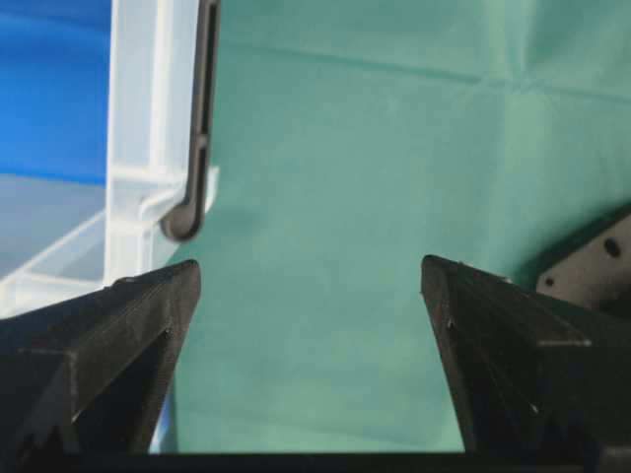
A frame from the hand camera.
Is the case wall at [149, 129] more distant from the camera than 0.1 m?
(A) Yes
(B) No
A
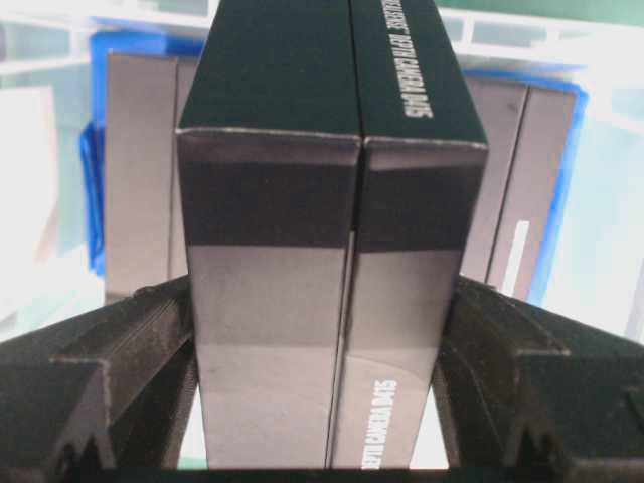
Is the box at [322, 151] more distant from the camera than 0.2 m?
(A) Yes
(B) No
B
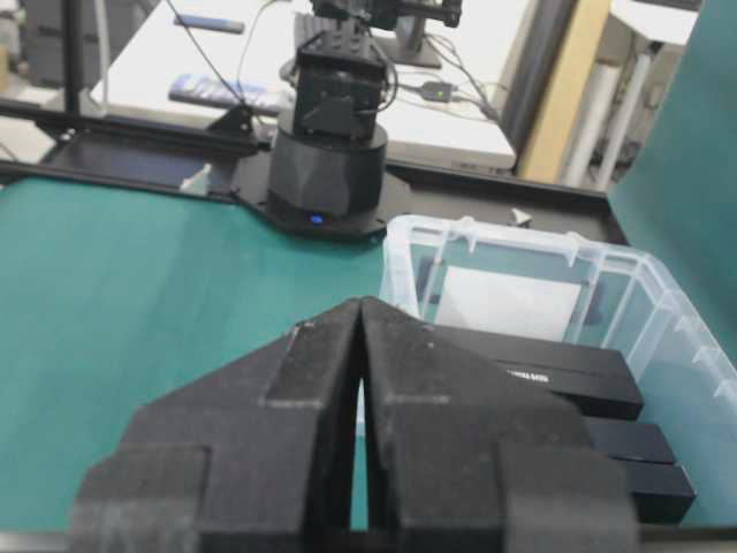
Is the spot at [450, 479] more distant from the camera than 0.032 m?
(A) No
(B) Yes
B
